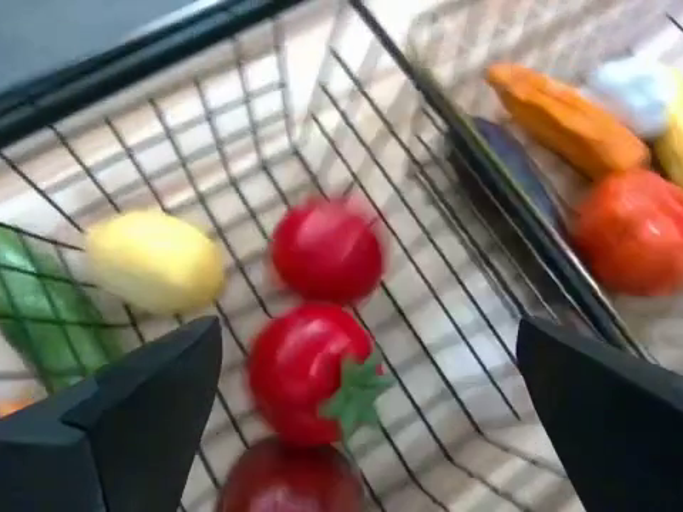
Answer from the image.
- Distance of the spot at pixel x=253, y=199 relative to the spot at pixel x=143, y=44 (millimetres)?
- 147 mm
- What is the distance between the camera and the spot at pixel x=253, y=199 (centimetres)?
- 32.1 cm
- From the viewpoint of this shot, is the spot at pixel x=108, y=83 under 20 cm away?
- nope
